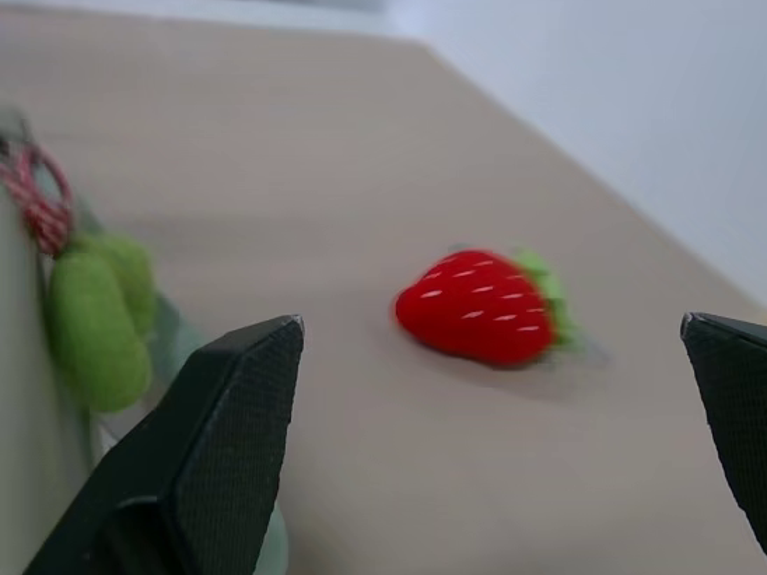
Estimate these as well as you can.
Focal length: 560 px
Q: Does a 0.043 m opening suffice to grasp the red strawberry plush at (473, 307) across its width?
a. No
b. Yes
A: a.
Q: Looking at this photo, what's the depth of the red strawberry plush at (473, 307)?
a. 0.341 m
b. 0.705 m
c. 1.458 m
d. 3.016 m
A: a.
